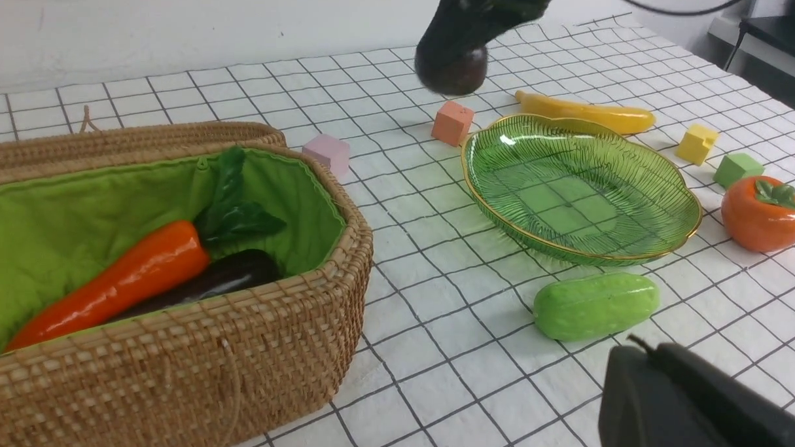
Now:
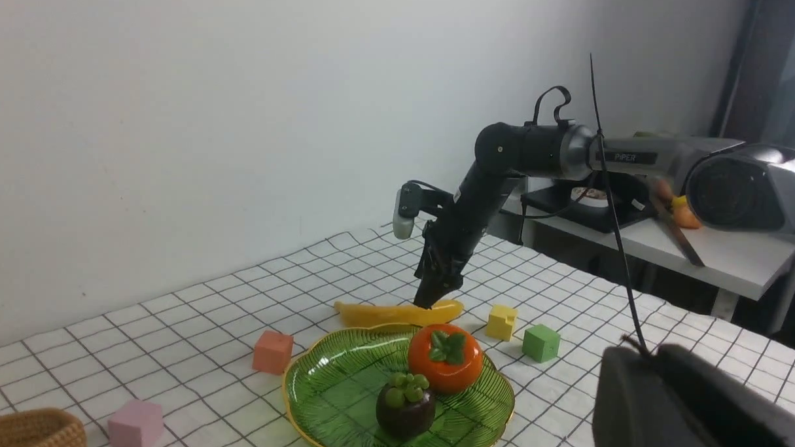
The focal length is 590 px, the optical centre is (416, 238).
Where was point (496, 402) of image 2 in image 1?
[675, 218]
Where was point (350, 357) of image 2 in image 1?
[527, 144]
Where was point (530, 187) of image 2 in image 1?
[756, 10]
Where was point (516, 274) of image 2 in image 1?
[720, 102]
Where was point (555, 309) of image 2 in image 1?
[760, 145]
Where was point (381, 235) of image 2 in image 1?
[572, 34]
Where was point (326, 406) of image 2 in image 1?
[497, 183]
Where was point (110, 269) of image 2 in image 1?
[308, 13]
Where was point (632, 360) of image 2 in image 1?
on the gripper
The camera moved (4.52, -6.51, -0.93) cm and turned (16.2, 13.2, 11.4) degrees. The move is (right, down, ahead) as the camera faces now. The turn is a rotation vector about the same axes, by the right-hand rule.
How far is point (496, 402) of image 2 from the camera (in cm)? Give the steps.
In image 1: (675, 218)
Lens distortion: small
Without the rotation = (675, 218) rotated by (-16.2, -13.2, -11.4) degrees = (537, 347)
Shift in y = 347 - 402 = -55 px
Pixels from centre = 347 - 238 = 109 px
Depth = (focal length * move down - pixels from centre * move ahead) / shift = (590 * (-6.51) - 109 * (-0.93)) / (-55) = (-3840.9 - (-101.37)) / (-55) = -3739.53 / (-55) = 68.0 cm
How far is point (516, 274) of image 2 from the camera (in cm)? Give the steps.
In image 1: (720, 102)
Lens distortion: small
Without the rotation = (720, 102) rotated by (-16.2, -13.2, -11.4) degrees = (544, 237)
Shift in y = 237 - 274 = -37 px
Pixels from centre = 237 - 238 = -1 px
Depth = (focal length * move down - pixels from centre * move ahead) / shift = (590 * (-6.51) - (-1) * (-0.93)) / (-37) = (-3840.9 - 0.93) / (-37) = -3841.83 / (-37) = 103.8 cm
